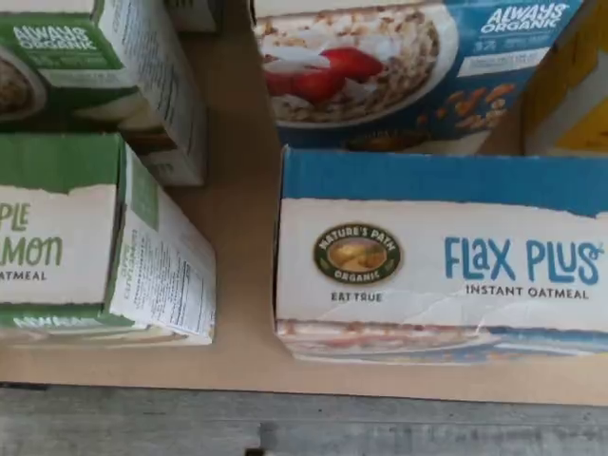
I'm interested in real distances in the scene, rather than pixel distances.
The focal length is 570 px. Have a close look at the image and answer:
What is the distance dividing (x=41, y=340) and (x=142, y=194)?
10.2cm

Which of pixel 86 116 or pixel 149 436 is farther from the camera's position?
pixel 149 436

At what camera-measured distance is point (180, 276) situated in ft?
0.940

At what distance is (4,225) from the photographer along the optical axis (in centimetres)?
19.8

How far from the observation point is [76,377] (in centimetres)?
38.7

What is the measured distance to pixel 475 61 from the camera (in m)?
0.253

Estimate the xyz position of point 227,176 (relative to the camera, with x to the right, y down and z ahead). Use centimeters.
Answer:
(-6.1, -4.5, 41.1)

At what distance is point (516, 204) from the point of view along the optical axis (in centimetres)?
19.7

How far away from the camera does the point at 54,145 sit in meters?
0.205

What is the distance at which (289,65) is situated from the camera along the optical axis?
0.242 meters

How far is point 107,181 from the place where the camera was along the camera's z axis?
0.661ft

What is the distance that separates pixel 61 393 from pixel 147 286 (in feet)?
0.947

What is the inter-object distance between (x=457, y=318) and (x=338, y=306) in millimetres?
39

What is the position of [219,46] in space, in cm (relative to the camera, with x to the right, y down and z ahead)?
(-6.9, -14.5, 43.3)

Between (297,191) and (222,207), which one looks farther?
(222,207)

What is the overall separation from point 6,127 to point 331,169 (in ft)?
0.688

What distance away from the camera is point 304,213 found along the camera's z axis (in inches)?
7.75

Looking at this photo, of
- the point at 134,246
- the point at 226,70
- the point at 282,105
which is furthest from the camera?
the point at 226,70

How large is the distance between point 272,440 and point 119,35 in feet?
1.074

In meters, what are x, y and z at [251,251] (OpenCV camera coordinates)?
(-0.043, 0.009, 0.400)

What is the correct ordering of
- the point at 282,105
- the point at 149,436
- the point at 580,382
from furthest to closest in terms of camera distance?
the point at 149,436, the point at 580,382, the point at 282,105

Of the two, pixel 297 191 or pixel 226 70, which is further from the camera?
pixel 226 70

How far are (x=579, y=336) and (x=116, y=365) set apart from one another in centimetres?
30.1
